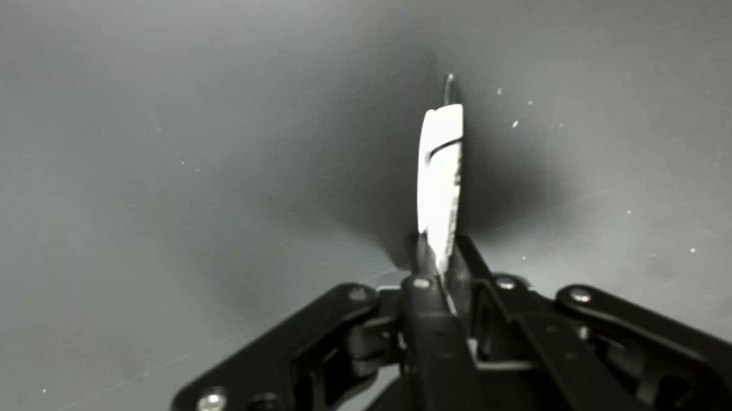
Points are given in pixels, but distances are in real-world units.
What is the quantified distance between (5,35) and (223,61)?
80 millimetres

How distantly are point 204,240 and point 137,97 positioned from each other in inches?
2.33

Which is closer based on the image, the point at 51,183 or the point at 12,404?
the point at 51,183

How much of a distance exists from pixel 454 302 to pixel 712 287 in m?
0.106

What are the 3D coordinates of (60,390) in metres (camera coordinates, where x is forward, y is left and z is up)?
(0.207, 0.143, -0.087)

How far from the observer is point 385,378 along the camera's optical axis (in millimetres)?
194

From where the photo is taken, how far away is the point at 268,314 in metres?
0.190

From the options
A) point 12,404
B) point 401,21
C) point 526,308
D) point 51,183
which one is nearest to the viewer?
point 526,308

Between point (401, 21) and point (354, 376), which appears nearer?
point (354, 376)

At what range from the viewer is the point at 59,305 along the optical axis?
0.635ft

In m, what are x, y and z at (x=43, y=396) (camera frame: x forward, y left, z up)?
(0.209, 0.152, -0.090)

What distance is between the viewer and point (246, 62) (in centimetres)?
16.1

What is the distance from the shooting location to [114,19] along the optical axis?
15.9 centimetres

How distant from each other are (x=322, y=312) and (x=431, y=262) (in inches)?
1.85

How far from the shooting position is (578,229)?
17.3 centimetres

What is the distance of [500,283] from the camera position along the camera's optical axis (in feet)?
0.421

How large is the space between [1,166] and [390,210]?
0.155 metres

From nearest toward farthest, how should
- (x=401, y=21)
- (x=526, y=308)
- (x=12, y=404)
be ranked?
(x=526, y=308) < (x=401, y=21) < (x=12, y=404)

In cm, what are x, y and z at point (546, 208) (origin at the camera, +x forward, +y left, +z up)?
(17.1, -6.8, -0.1)

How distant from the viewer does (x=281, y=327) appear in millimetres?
106

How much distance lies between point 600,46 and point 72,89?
18.9cm

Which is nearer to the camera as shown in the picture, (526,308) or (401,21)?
(526,308)

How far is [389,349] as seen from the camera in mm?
123
